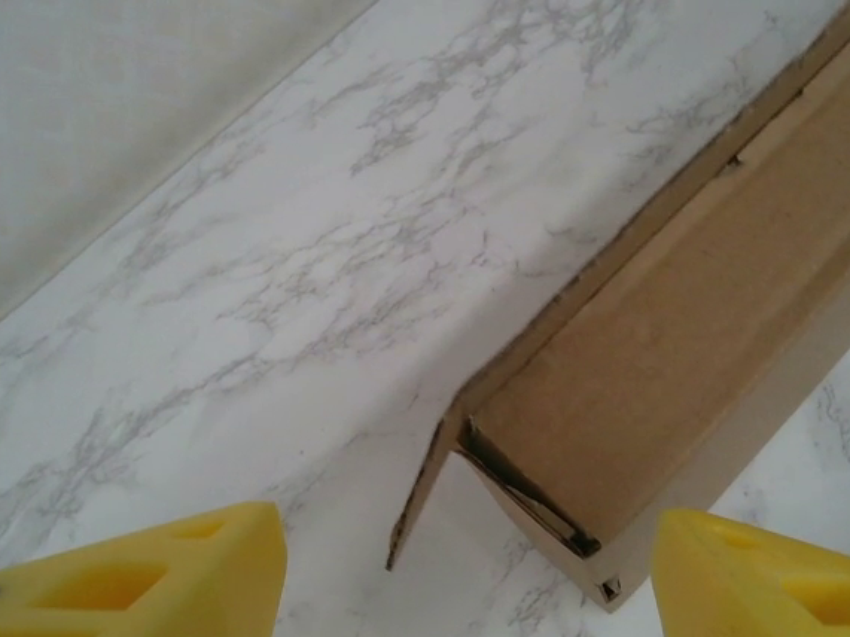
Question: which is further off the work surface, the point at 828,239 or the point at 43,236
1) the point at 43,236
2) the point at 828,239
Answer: 2) the point at 828,239

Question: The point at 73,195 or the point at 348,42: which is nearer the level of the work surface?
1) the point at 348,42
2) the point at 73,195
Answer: 1) the point at 348,42

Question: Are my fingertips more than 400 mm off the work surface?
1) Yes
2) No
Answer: 2) No

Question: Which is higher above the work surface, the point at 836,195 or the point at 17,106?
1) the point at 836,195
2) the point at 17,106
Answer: 1) the point at 836,195

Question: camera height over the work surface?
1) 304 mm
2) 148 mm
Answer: 1) 304 mm

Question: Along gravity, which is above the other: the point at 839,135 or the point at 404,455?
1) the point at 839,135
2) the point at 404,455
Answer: 1) the point at 839,135

